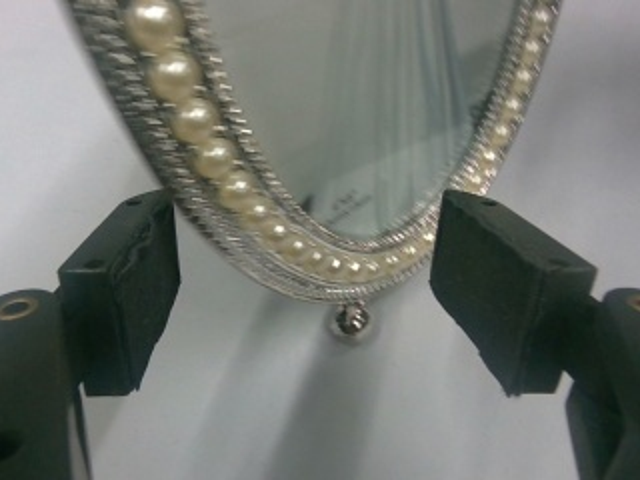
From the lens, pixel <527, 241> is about 7.7 centimeters away.
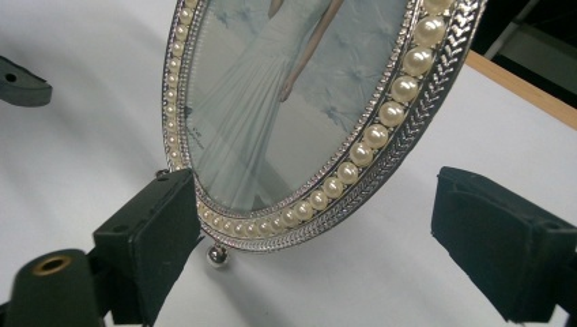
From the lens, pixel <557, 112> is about 34.8 centimeters away.
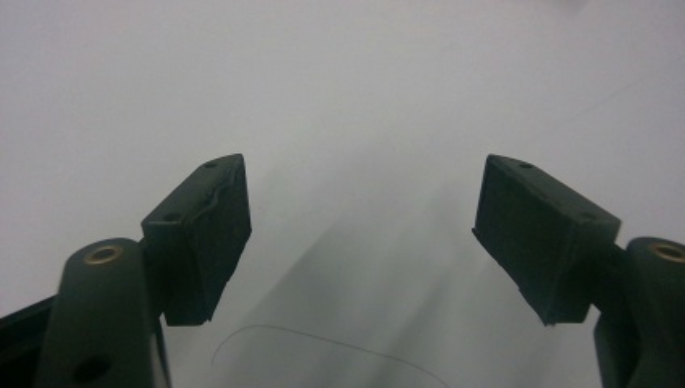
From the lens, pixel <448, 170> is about 13.8 centimeters away.
